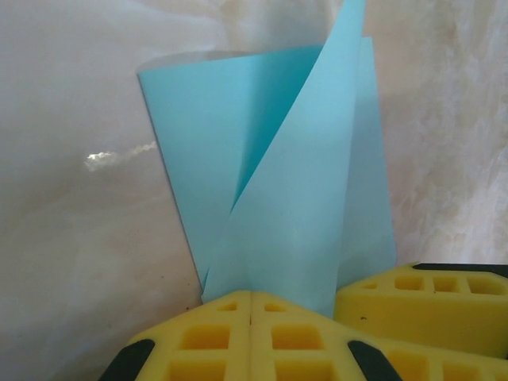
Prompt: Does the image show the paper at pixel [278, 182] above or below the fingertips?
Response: The paper at pixel [278, 182] appears above the fingertips in the image.

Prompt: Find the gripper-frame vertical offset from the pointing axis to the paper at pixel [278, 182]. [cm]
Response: It's 3.8 centimeters up in the gripper's frame.

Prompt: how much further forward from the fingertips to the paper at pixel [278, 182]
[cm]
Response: It's 0.7 centimeters.

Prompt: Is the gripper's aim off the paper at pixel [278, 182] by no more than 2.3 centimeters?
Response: No

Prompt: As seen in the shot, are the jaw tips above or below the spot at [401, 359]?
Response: The jaw tips appear above the spot at [401, 359] in the shot.

